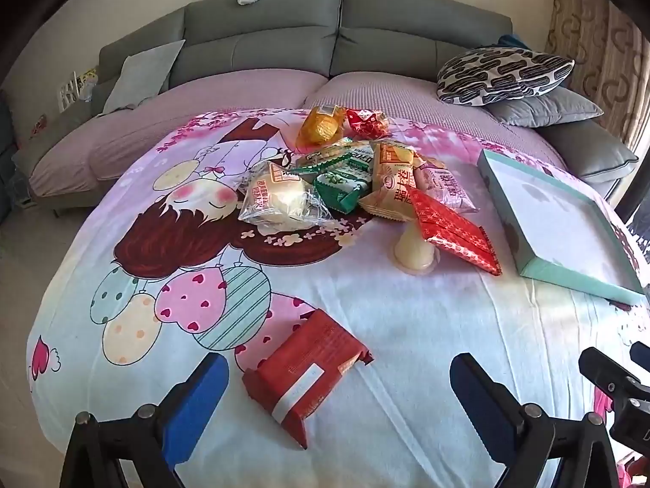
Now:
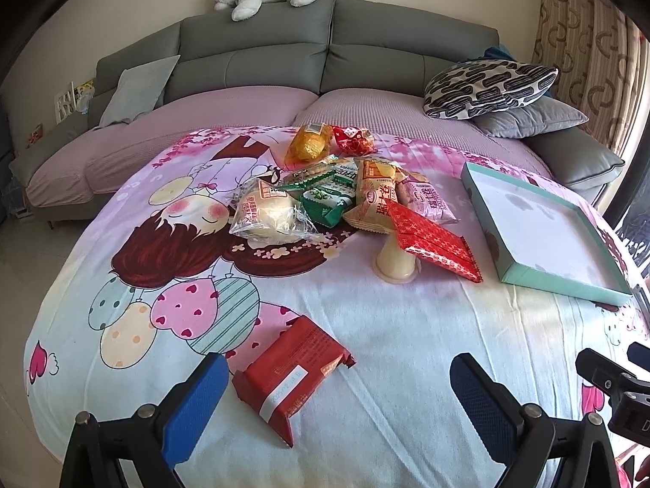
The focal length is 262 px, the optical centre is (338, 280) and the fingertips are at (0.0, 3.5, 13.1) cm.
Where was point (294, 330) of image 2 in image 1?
[309, 325]
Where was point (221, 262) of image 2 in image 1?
[230, 250]
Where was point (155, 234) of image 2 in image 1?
[160, 221]
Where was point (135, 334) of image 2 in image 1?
[139, 328]
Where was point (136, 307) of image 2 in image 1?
[139, 299]
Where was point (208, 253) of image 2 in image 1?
[216, 241]
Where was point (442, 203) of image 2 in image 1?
[462, 191]
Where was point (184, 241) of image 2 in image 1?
[190, 228]
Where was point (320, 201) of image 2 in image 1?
[335, 186]
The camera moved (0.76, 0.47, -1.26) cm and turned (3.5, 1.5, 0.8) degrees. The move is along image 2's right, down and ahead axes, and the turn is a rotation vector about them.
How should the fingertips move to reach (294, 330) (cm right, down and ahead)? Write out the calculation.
In image 1: (309, 325)
Lens distortion: small
Corrected for the turn = (309, 325) rotated by (-3.5, -1.5, -0.8) degrees = (302, 342)
Shift in y = 342 - 330 = 12 px
Pixels from centre = 342 - 280 = 62 px
Depth = (focal length * move down - pixels from centre * move ahead) / shift = (262 * 0.47 - 62 * (-1.26)) / 12 = (123.14 - (-78.12)) / 12 = 201.26 / 12 = 16.8 cm
Right of the camera = (x - centre x) * depth / focal length = (294 - 338) * 16.8 / 262 = -2.8 cm
Down from the camera = (y - centre y) * depth / focal length = (330 - 280) * 16.8 / 262 = 3.2 cm
Offset = (right, down, depth) - fingertips = (-2.8, 3.2, 16.8) - (0.0, 3.5, 13.1) = (-2.8, -0.3, 3.7) cm
Would closing now pinch that exact spot? no
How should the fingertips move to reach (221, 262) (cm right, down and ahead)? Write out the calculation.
In image 1: (230, 250)
Lens distortion: small
Corrected for the turn = (230, 250) rotated by (-3.5, -1.5, -0.8) degrees = (222, 267)
Shift in y = 267 - 262 = 5 px, too small to triangulate
Depth by eye: about 23.3 cm
Right of the camera: about -11.1 cm
Down from the camera: about -1.7 cm
Offset = (right, down, depth) - fingertips = (-11.1, -1.7, 23.3) - (0.0, 3.5, 13.1) = (-11.1, -5.2, 10.2) cm
Would closing now pinch that exact spot? no
